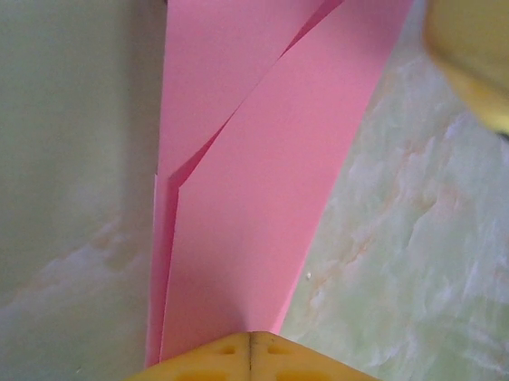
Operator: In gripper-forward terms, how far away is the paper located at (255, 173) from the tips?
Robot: 1.2 cm in the pointing direction.
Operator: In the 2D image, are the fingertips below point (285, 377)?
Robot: No.
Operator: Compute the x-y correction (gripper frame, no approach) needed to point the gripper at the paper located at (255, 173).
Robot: Go 0.1 cm to the right and 4.0 cm up.
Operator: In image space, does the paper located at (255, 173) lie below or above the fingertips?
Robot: In the camera image, the paper located at (255, 173) is above the fingertips.
